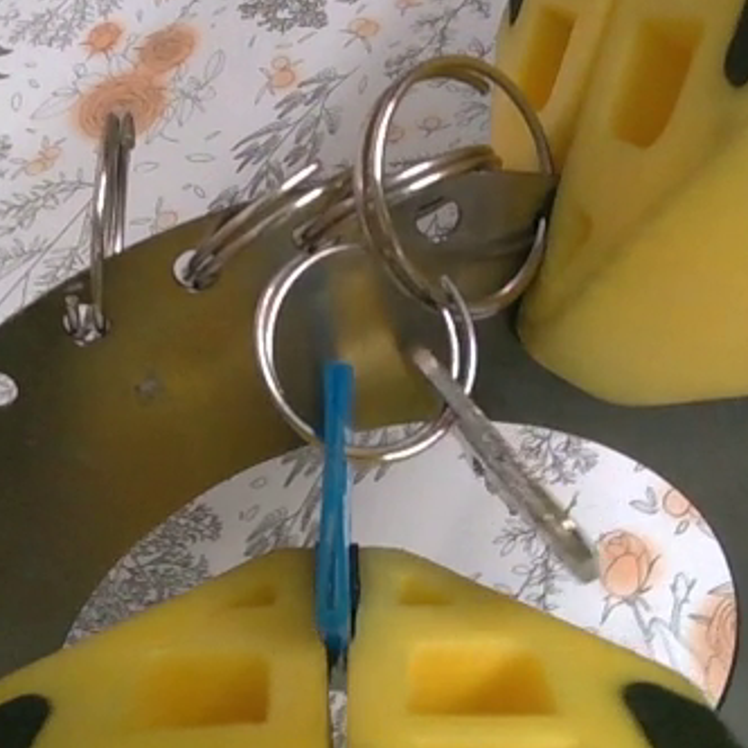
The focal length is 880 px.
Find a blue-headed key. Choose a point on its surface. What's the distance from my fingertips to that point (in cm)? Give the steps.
Where the fingertips would meet: at (335, 592), depth ≈ 9.4 cm
Blue-headed key: at (339, 381), depth ≈ 8.1 cm
Forward = object depth - fingertip depth = 8.1 - 9.4 = -1.3 cm
Right of the fingertips ≈ 0.0 cm
Down from the fingertips ≈ -2.4 cm
Total distance = √(forward² + right² + down²) = √((-1.3)² + 0.0² + (-2.4)²) = 2.7 cm
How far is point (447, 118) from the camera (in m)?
0.371
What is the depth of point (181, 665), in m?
0.072
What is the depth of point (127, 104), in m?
0.413
